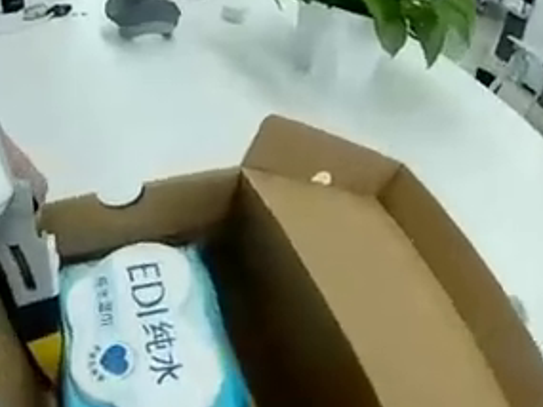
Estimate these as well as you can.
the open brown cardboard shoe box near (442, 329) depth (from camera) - 23.7 centimeters.
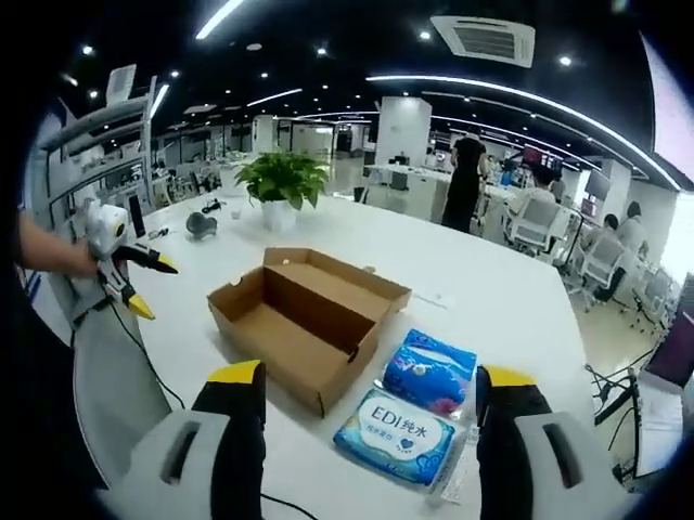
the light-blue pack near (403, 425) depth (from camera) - 23.4 centimeters.
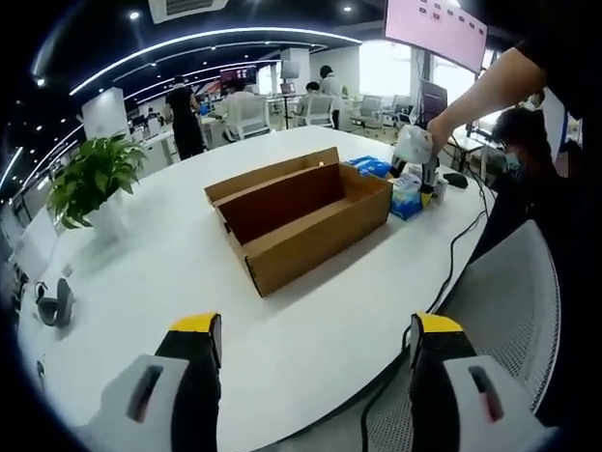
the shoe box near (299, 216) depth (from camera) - 43.9 centimeters.
